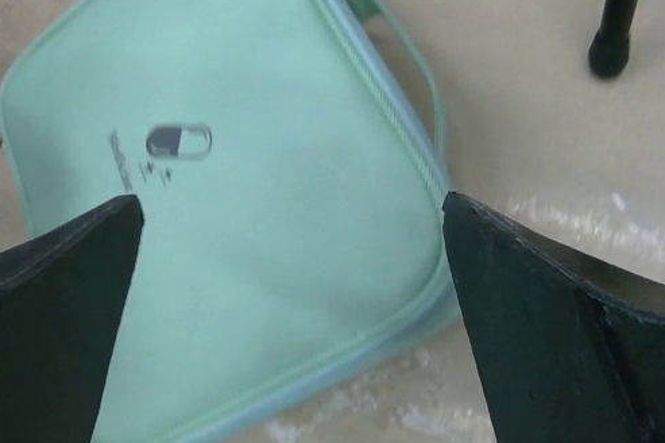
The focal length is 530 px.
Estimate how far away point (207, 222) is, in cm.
25.1
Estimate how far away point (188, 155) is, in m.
0.264
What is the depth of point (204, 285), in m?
0.244
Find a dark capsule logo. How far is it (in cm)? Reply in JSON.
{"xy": [170, 141], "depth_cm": 27.1}
